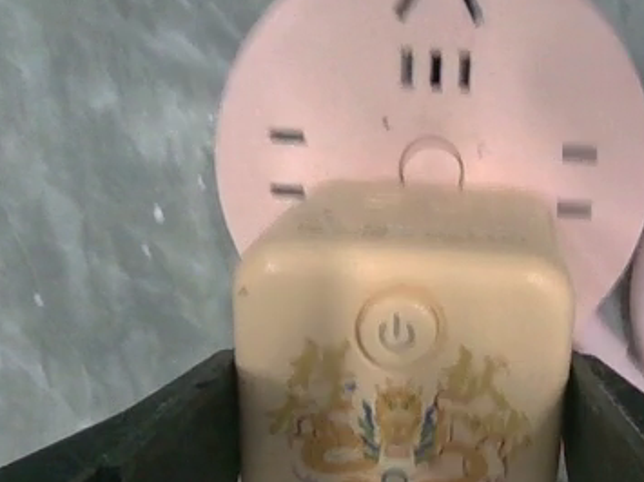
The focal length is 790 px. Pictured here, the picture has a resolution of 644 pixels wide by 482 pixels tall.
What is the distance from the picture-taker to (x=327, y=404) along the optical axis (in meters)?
0.13

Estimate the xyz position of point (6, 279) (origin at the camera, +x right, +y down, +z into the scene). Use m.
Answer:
(-0.089, 0.012, 0.241)

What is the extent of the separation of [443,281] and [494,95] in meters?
0.07

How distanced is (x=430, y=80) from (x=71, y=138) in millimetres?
107

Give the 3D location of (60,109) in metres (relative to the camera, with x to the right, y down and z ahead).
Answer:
(-0.071, -0.036, 0.231)

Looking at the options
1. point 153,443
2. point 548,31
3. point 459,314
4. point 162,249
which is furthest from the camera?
point 162,249

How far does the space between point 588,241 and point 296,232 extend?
0.08 meters

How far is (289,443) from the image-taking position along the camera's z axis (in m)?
0.14

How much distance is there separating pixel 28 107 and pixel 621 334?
0.18 metres

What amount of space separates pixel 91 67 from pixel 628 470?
184 mm

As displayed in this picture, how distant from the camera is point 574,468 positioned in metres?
0.13

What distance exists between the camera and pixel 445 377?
0.420ft

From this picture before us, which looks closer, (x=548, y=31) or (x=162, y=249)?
(x=548, y=31)

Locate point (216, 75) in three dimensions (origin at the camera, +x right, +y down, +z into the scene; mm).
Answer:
(-27, -45, 221)

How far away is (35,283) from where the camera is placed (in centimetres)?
23.9

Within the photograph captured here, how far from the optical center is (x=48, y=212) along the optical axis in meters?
0.24

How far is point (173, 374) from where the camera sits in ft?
0.77

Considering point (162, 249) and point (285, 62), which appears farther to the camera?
point (162, 249)

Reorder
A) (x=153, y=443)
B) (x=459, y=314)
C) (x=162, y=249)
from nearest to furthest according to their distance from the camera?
1. (x=153, y=443)
2. (x=459, y=314)
3. (x=162, y=249)

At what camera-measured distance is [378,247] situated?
5.06 inches

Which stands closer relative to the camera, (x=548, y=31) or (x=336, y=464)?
(x=336, y=464)

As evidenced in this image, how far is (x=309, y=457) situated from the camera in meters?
0.14

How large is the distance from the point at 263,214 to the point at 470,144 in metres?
0.05
